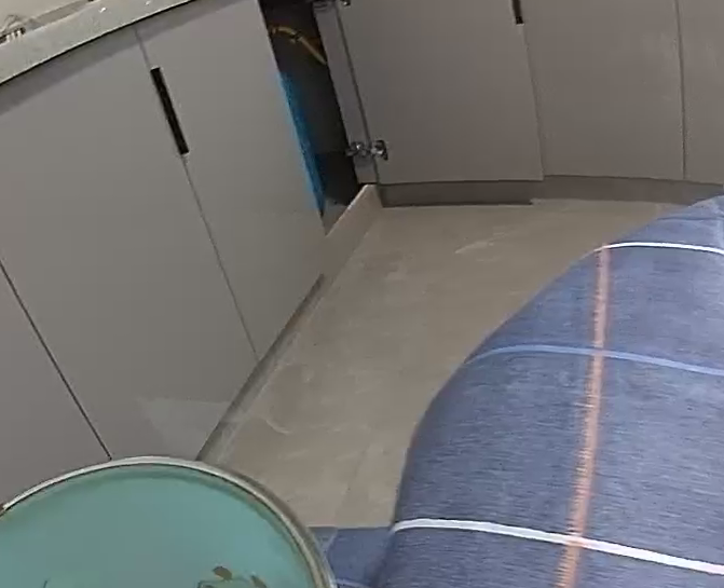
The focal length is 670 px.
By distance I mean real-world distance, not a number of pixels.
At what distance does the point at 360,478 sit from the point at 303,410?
21.8cm

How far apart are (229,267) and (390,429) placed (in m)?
0.40

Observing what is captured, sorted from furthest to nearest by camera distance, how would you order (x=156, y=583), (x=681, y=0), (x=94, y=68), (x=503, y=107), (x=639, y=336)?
(x=503, y=107) > (x=681, y=0) > (x=94, y=68) > (x=156, y=583) > (x=639, y=336)

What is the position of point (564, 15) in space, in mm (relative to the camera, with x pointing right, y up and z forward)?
(487, 697, 1476)

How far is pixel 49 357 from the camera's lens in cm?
76.1

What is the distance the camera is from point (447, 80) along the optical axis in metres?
1.66

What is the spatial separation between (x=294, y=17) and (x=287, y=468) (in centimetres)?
120.0

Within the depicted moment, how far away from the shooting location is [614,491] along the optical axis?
196 millimetres

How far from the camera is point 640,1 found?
1390 mm

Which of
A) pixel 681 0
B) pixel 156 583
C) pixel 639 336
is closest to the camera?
pixel 639 336

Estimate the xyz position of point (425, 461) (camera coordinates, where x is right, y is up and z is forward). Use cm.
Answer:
(2.3, -5.9, 23.2)

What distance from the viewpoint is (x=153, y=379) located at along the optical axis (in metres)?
0.96

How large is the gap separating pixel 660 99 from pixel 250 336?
1148 millimetres

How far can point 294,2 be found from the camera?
1654 millimetres

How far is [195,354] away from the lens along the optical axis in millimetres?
1061

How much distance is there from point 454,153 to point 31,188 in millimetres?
1238

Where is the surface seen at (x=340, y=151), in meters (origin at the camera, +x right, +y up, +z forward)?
(-0.057, 0.409, 1.879)

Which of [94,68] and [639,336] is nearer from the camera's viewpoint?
[639,336]

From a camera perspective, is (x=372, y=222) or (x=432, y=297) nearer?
(x=432, y=297)

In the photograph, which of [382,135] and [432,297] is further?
[382,135]

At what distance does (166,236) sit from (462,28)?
981 millimetres

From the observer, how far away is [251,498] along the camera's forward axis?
0.25m

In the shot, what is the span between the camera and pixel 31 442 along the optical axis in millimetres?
724
